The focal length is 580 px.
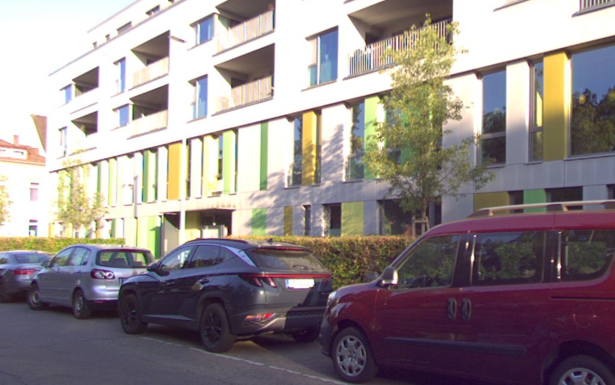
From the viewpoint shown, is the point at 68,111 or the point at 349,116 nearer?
the point at 349,116

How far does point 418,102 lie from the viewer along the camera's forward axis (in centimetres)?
1562

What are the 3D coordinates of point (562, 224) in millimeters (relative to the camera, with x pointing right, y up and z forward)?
(2212, -265, 4779)

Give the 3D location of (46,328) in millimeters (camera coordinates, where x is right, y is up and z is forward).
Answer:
(-4258, -2206, 10334)

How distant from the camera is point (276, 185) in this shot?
25.2m

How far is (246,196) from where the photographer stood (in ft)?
88.4

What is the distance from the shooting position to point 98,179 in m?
40.2

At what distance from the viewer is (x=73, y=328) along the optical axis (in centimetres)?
1022

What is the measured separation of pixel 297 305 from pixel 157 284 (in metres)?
2.82

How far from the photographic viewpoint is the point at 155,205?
111ft

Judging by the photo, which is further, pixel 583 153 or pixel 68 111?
pixel 68 111

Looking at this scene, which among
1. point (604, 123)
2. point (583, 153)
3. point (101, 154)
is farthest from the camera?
point (101, 154)

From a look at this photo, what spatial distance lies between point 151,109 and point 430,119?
26675 mm

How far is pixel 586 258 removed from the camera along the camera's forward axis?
4378mm

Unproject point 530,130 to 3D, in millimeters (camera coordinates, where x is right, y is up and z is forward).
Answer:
(6477, 1767, 16283)

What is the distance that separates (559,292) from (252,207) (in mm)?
22400

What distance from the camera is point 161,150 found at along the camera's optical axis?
110 ft

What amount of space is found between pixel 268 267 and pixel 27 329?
4512 mm

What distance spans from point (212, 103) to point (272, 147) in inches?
215

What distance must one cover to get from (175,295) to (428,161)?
8187 mm

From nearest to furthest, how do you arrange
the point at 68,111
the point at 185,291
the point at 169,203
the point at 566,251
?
the point at 566,251, the point at 185,291, the point at 169,203, the point at 68,111

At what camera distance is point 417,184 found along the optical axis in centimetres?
1595

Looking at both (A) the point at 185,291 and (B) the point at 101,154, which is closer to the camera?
(A) the point at 185,291
